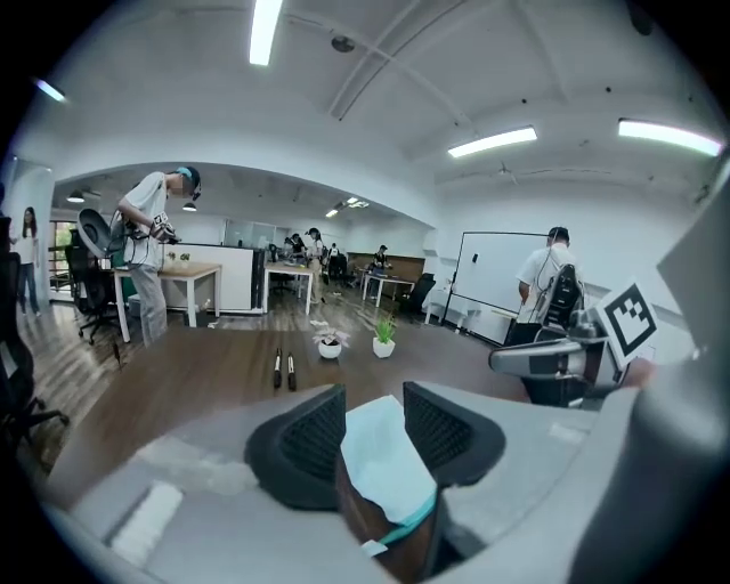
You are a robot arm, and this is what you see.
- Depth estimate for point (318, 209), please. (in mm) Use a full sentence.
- In camera coordinates, point (318, 209) has a depth of 4768 millimeters.
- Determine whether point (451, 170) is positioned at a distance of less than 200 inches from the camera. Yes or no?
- yes
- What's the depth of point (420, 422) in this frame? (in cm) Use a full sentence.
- The distance from the camera to point (420, 422) is 8.2 centimeters.
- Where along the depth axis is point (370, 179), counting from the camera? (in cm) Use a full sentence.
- Looking through the camera, point (370, 179) is about 259.7 centimeters away.
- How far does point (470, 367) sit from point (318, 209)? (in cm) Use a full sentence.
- The estimated distance from point (470, 367) to point (318, 209) is 550.0 centimeters.
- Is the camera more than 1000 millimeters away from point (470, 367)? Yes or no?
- no
